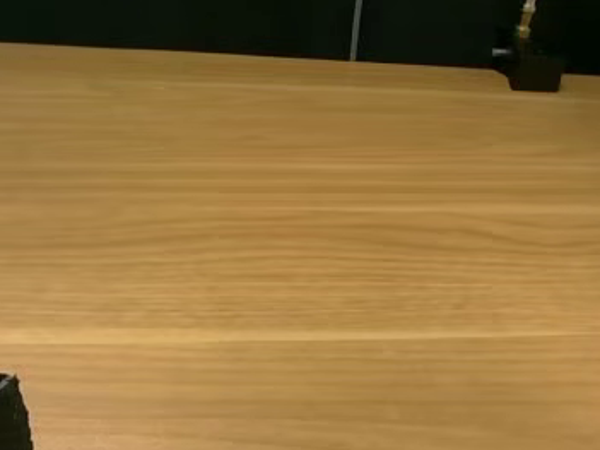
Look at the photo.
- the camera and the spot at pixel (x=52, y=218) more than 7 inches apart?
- yes
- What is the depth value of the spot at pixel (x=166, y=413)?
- 10.9 inches
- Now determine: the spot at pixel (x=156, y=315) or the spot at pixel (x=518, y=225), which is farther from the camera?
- the spot at pixel (x=518, y=225)
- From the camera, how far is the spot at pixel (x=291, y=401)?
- 11.2 inches
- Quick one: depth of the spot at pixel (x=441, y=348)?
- 12.5 inches
